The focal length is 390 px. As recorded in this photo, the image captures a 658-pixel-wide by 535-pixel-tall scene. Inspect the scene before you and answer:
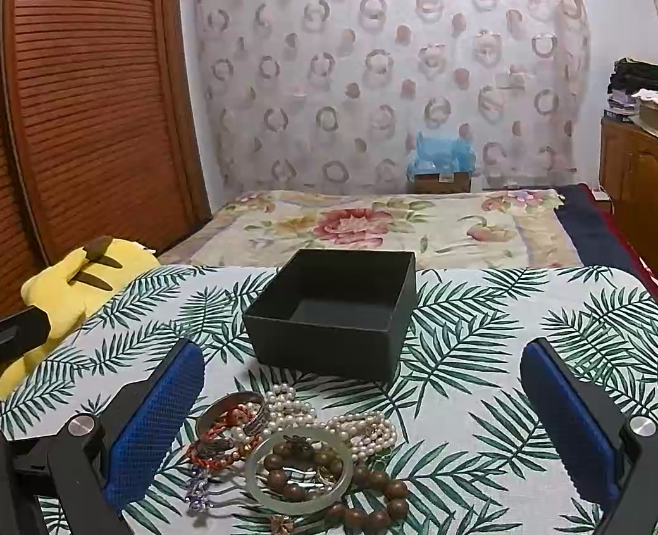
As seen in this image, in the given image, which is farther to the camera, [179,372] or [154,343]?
[154,343]

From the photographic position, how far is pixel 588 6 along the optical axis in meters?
1.43

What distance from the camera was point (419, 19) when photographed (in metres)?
1.76

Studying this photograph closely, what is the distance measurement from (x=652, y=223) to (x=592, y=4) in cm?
127.5

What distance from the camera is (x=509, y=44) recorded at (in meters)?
1.68

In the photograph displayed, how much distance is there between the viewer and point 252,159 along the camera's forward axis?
2.36m

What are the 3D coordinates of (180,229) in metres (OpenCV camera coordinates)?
(-0.583, -0.139, 1.440)

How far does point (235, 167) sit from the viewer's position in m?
2.41

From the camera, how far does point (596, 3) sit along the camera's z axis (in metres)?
1.40

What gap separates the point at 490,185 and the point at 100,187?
6.389ft

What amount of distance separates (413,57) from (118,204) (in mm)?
1665

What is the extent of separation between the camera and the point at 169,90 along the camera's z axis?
1.28 meters

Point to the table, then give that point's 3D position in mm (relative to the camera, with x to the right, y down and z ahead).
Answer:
(485, 383), at (124, 96, 287)

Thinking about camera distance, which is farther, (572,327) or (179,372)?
(572,327)

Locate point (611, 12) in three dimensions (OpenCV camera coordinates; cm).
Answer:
(155.8, -140.0, 139.0)

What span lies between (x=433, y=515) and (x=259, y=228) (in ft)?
4.06

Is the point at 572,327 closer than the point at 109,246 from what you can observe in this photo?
Yes

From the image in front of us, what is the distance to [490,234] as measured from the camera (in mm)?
1145
